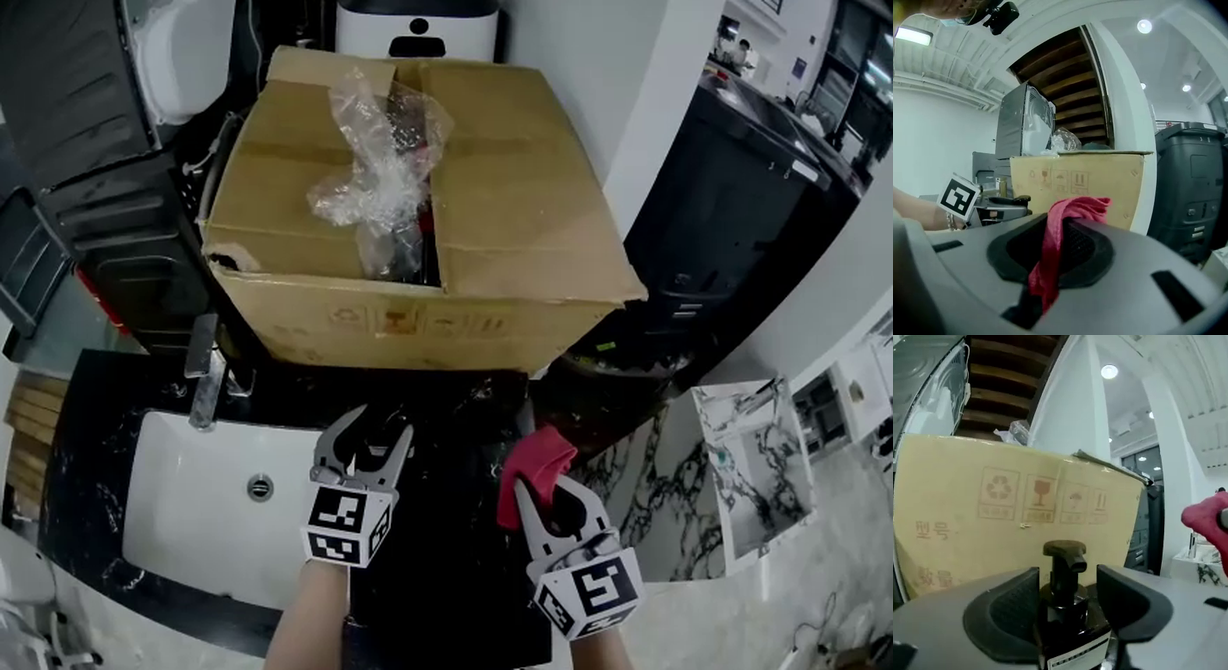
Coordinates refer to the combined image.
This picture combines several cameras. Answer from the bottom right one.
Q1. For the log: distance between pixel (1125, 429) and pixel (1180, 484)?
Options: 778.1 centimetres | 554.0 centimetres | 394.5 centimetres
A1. 394.5 centimetres

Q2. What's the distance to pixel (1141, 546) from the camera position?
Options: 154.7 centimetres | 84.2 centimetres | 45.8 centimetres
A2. 84.2 centimetres

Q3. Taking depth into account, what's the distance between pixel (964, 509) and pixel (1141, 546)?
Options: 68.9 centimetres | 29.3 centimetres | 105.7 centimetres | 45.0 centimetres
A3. 105.7 centimetres

